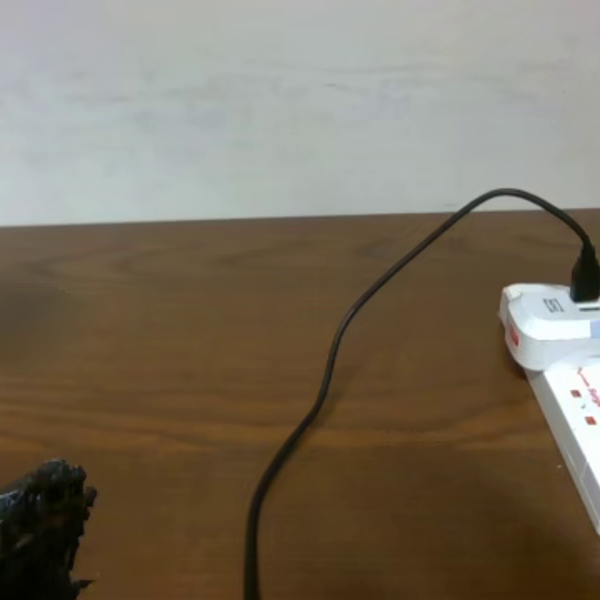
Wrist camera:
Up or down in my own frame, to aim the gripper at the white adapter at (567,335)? Down.
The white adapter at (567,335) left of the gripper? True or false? False.
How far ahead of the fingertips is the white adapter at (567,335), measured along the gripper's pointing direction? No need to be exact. 8 inches.
